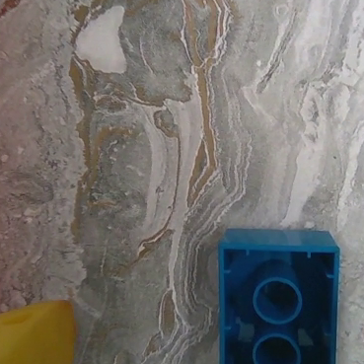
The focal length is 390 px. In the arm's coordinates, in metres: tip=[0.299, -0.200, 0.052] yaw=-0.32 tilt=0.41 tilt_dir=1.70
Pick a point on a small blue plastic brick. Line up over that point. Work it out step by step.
Small blue plastic brick: pixel (277, 319)
Where the gripper would land: (228, 297)
Gap right in the picture ≈ 0.013 m
Gap up in the picture ≈ -0.005 m
Picture right, in the arm's axes = (cos(yaw), sin(yaw)) = (cos(-0.32), sin(-0.32)) = (0.949, -0.315)
Picture up, in the arm's axes = (-sin(yaw), cos(yaw)) = (0.315, 0.949)
Move = gap right × picture right + gap up × picture up = 0.013 × (0.949, -0.315) + (-0.005) × (0.315, 0.949) = (0.011, -0.009) m
Target = tip + move = (0.299, -0.200) + (0.011, -0.009) = (0.310, -0.209) m
Length of the move = √(0.011² + (-0.009)²) = 0.014 m
Lined up before moving (within 0.02 m)? 0.014 < 0.02, so yes
